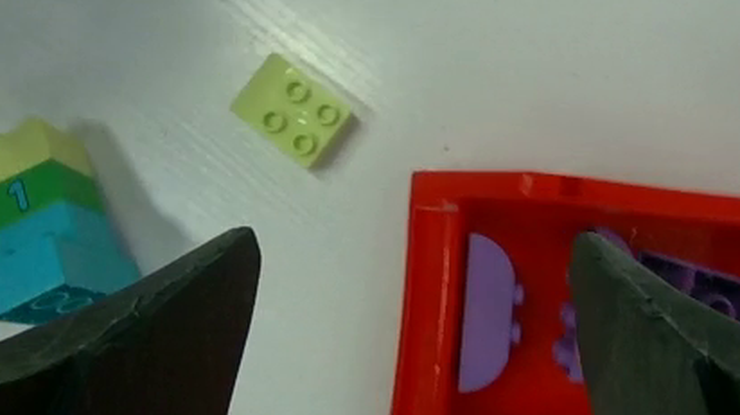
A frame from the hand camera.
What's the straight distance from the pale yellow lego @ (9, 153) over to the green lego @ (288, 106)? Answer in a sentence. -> Taking depth into account, the pale yellow lego @ (9, 153) and the green lego @ (288, 106) are 0.111 m apart.
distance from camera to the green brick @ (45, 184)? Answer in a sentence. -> The z-distance from the camera to the green brick @ (45, 184) is 0.274 m.
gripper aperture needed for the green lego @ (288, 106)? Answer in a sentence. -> Width-wise, the green lego @ (288, 106) comes in at 0.032 m.
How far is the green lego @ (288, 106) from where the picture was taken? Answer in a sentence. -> The green lego @ (288, 106) appears at a camera distance of 0.300 m.
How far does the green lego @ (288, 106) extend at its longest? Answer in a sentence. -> The maximum extent of the green lego @ (288, 106) is roughly 0.047 m.
